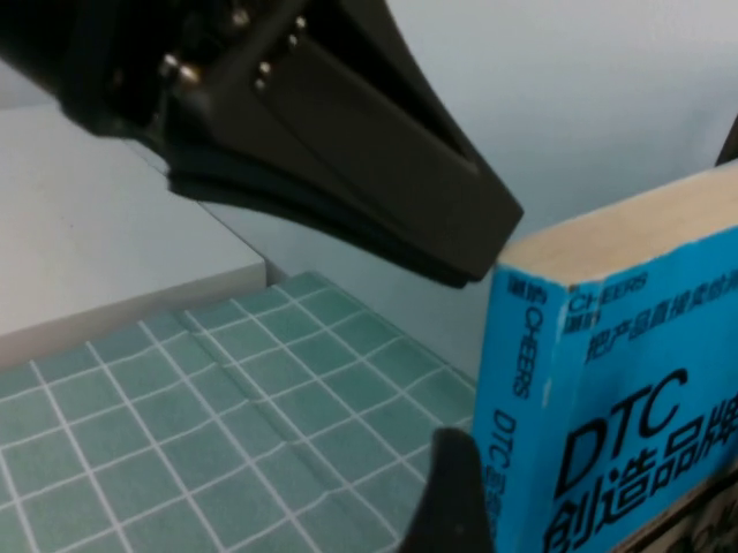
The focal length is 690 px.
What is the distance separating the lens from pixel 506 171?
0.421 metres

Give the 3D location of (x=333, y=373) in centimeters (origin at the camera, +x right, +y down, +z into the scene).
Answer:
(-1.9, 6.5, 50.3)

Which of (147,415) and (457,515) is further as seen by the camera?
(147,415)

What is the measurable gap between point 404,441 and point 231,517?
0.387 feet

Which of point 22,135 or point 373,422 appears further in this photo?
point 22,135

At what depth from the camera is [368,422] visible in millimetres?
461

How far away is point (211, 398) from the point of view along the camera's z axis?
1.562 feet

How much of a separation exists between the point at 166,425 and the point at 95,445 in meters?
0.044

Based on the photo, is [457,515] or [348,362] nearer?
[457,515]

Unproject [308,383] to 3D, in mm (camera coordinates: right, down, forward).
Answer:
(-36, 70, 493)

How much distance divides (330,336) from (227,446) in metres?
0.134

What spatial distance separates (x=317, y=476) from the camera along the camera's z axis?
0.419 metres

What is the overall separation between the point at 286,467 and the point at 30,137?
2.264 ft

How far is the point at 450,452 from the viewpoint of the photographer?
101mm

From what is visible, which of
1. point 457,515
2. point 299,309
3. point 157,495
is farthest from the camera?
point 299,309

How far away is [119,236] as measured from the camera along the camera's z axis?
0.688 metres

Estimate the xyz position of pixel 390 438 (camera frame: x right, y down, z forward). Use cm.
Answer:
(2.0, 9.9, 44.8)

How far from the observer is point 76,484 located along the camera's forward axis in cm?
40.8

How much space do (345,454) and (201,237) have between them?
1.089ft

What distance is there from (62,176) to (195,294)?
297 millimetres

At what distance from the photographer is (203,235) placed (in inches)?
27.38

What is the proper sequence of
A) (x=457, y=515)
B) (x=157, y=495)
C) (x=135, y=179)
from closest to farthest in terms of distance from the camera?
(x=457, y=515), (x=157, y=495), (x=135, y=179)

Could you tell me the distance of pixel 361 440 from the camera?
44.6cm
